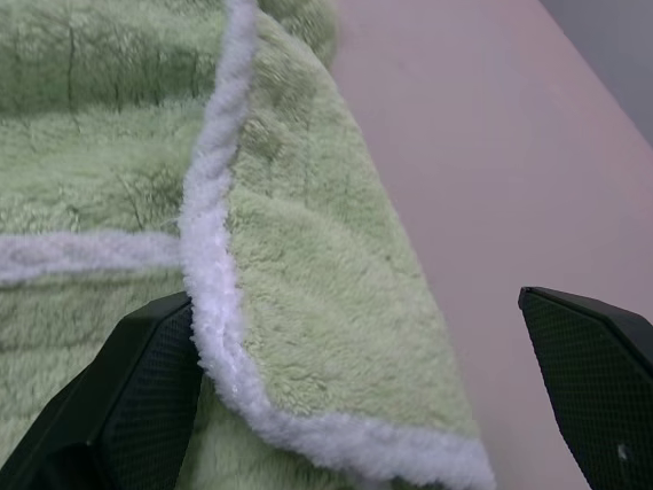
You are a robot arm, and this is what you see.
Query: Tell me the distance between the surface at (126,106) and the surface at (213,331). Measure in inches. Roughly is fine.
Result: 3
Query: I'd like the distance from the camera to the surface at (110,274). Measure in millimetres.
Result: 94
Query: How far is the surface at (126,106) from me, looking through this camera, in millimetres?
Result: 113
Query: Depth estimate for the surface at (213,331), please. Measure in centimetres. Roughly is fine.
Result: 8
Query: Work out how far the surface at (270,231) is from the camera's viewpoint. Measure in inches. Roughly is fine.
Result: 4
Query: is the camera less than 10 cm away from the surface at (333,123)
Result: no
